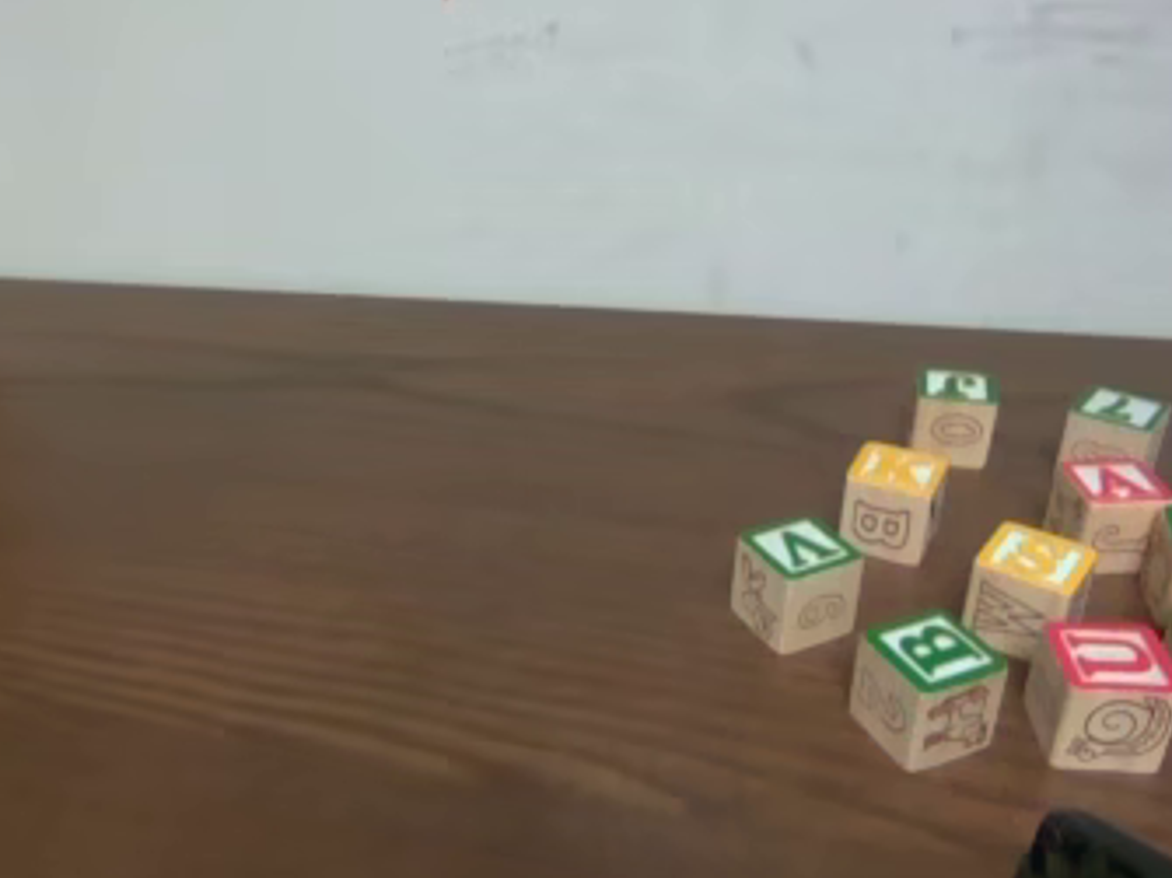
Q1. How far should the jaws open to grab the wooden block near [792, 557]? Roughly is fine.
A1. Roughly 0.04 m

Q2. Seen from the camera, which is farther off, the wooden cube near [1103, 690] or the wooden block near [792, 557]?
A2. The wooden block

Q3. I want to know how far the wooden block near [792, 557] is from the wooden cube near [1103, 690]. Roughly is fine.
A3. Roughly 0.10 m

